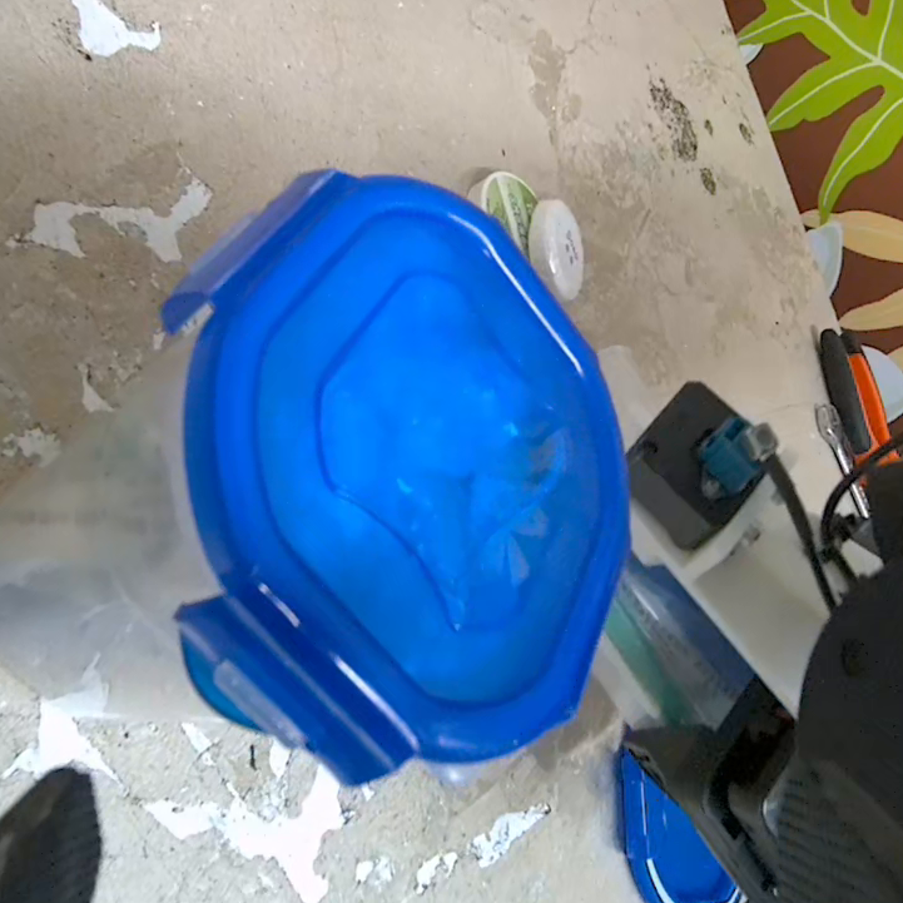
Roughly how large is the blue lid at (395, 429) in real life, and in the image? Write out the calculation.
True span ≈ 7.8 cm
Opposite edges: (383, 179), (412, 756)
Apparent span = √((412 − 383)² + (756 − 179)²) = 578 px
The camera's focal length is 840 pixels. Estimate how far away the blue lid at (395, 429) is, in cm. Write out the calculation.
Depth = focal length × true span ÷ apparent span = 840 × 7.8 ÷ 578 = 11.3 cm
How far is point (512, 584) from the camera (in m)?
0.129
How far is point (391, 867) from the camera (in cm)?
26.5
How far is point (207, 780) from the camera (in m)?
0.235
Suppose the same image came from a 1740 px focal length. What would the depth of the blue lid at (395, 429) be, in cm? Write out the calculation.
Depth = focal length × true span ÷ apparent span = 1740 × 7.8 ÷ 578 = 23.5 cm
